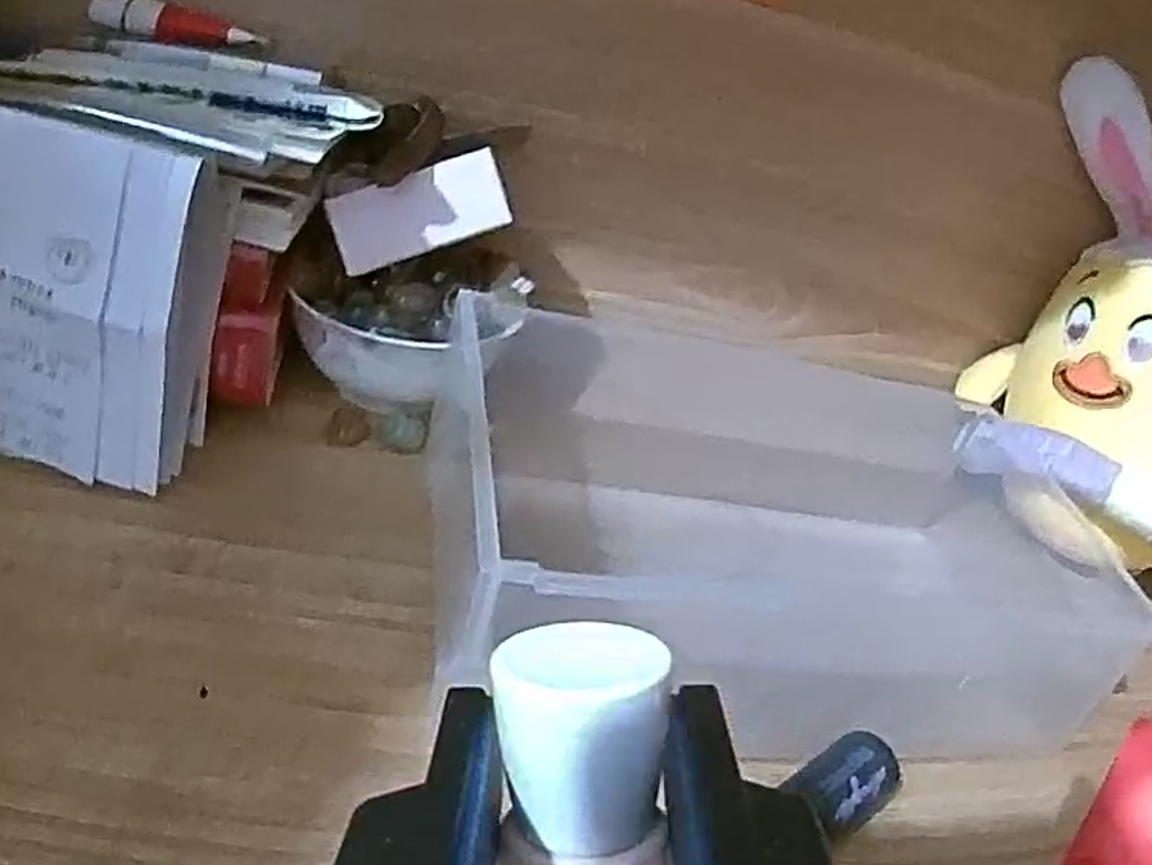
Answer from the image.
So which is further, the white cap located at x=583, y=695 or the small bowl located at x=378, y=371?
The small bowl sits farther back.
